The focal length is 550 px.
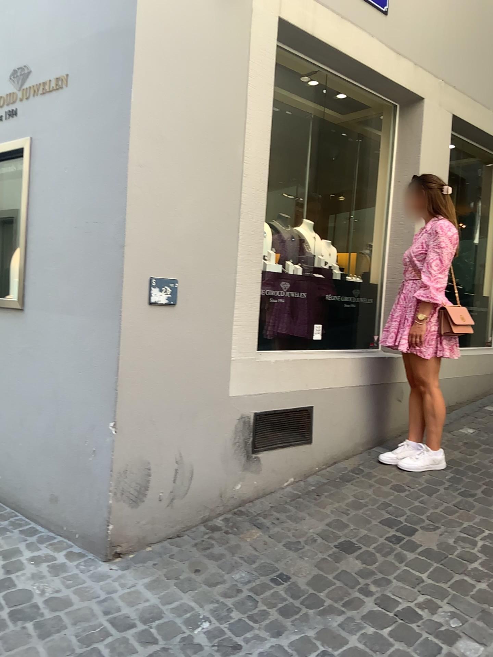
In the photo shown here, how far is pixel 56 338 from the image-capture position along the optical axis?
8.36 ft

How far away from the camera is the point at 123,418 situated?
7.67ft

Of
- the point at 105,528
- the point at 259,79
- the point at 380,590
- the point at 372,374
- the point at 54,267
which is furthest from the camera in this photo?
the point at 372,374

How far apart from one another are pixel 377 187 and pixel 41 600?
331 cm

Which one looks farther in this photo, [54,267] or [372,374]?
[372,374]

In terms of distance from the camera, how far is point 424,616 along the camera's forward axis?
202cm

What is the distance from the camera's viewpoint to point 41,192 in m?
2.63

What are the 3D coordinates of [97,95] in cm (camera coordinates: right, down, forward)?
(-65, -101, 239)

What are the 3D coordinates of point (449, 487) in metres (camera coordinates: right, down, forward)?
(1.09, 0.87, 2.97)

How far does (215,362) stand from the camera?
265 centimetres

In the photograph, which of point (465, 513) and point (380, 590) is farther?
point (465, 513)

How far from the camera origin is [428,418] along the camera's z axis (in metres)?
3.29

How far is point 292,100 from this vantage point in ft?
13.0

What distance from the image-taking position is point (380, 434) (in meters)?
3.63

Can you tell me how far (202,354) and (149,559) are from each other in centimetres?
92

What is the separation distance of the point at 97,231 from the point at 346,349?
5.79 feet

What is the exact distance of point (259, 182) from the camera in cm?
274

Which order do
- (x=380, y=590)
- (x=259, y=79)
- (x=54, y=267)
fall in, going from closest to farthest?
1. (x=380, y=590)
2. (x=54, y=267)
3. (x=259, y=79)

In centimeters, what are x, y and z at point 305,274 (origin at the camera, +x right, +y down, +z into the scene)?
(39, -35, 365)

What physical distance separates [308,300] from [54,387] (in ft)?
5.54

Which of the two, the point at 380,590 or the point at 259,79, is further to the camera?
the point at 259,79

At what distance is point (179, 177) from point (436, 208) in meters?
1.56

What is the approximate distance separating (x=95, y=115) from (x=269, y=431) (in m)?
1.77
